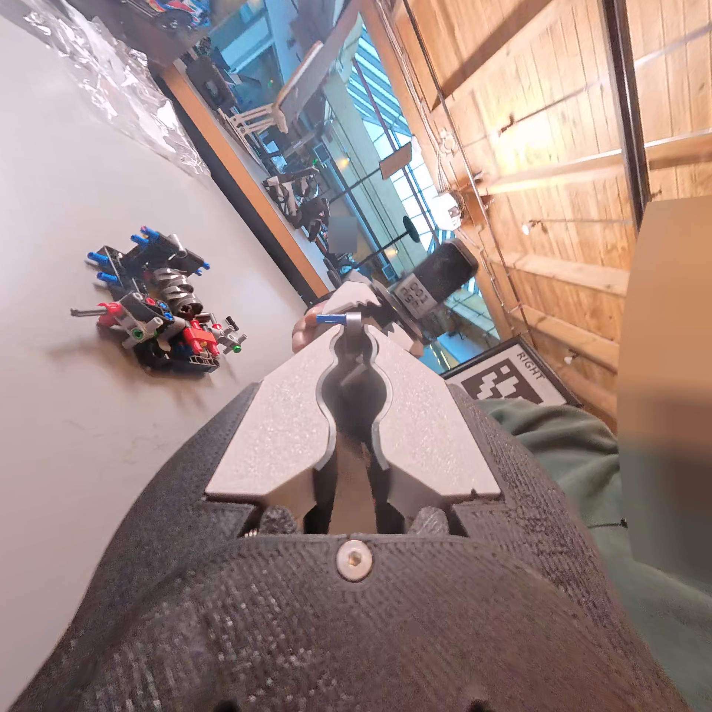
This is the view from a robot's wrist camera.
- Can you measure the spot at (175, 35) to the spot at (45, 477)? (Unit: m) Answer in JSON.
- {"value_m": 0.66}
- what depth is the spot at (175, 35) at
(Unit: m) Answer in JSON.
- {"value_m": 0.46}
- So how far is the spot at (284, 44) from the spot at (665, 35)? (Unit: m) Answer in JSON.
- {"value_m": 4.73}
